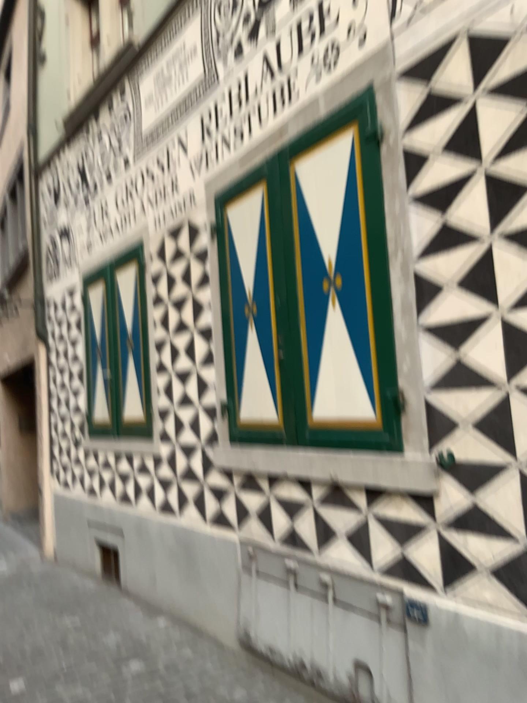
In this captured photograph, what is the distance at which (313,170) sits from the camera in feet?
9.66

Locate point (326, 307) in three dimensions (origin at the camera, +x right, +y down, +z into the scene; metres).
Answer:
(0.30, -0.20, 2.85)

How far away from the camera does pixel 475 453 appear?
7.13 feet

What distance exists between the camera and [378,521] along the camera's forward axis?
2.62 meters

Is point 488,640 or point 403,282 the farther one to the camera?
point 403,282

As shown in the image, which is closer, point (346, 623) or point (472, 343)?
point (472, 343)

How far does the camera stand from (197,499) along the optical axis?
160 inches

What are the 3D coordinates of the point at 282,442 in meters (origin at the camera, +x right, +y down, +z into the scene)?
(0.10, 0.50, 3.21)

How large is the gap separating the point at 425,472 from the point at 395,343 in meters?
0.54

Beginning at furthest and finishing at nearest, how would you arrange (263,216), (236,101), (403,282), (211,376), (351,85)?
1. (211,376)
2. (236,101)
3. (263,216)
4. (351,85)
5. (403,282)

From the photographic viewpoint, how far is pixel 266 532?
341 centimetres

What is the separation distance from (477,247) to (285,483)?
1.67 meters

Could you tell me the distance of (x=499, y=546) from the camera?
2.10 m

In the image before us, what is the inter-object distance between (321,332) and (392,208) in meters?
0.70

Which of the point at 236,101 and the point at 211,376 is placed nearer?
the point at 236,101

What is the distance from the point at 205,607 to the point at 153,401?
1.52 m

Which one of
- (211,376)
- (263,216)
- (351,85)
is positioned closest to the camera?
(351,85)

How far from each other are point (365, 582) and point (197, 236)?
2.41 meters

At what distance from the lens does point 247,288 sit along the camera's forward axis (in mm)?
3496

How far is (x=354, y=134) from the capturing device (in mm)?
2676

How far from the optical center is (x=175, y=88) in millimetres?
4336

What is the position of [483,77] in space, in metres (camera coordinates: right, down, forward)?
(0.78, -0.97, 2.11)

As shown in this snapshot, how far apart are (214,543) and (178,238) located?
82.9 inches
